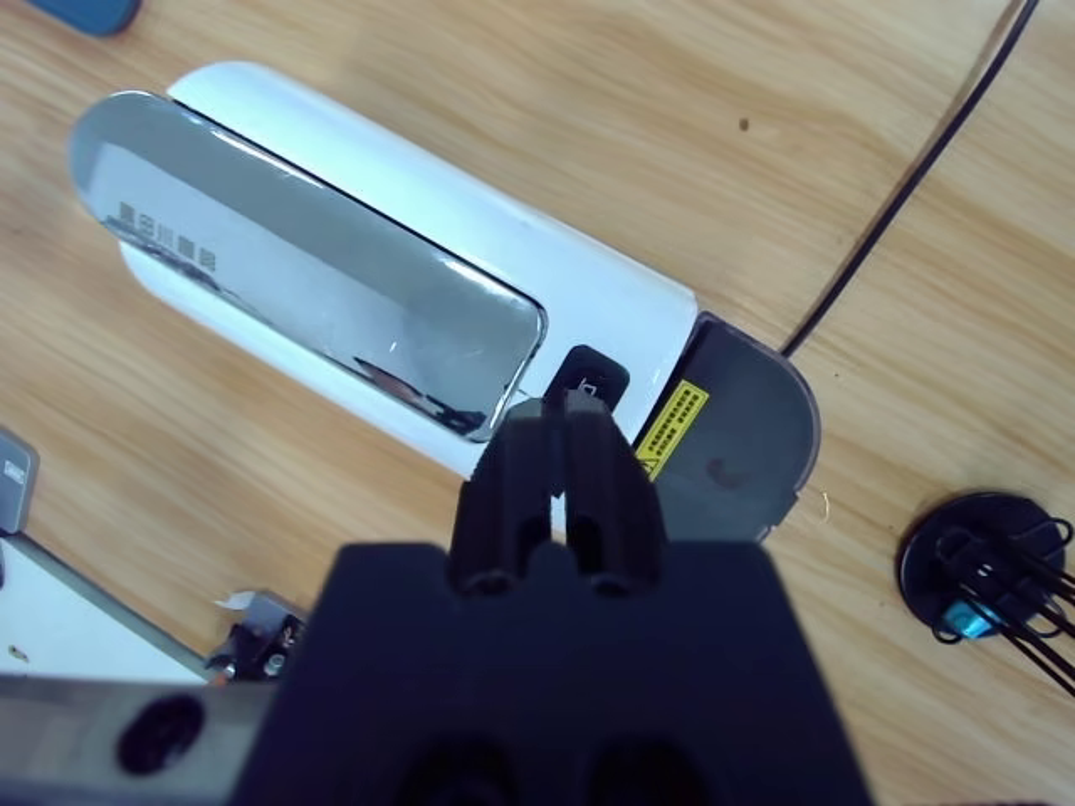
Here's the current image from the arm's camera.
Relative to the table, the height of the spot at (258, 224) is 22.3 cm.
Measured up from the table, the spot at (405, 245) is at 21.9 cm.
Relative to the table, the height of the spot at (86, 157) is 22.5 cm.
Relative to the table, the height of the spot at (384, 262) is 22.1 cm.
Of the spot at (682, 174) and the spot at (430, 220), the spot at (430, 220) is higher.
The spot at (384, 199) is 21.4 cm above the table.
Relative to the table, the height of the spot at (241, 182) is 22.1 cm.
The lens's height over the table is 37.2 cm.
